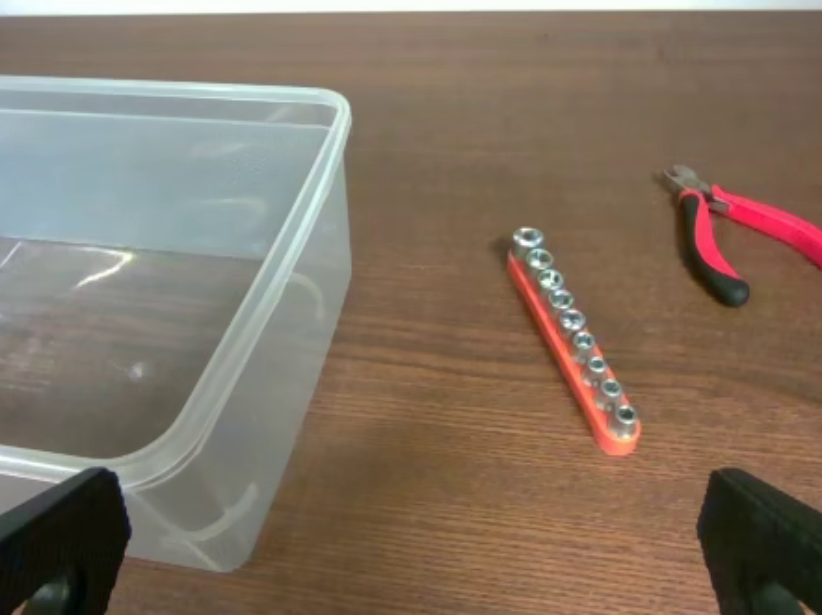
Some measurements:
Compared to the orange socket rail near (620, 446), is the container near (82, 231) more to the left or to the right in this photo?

left

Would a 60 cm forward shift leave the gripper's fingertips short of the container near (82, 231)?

no

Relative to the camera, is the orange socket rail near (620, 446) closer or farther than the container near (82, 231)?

closer

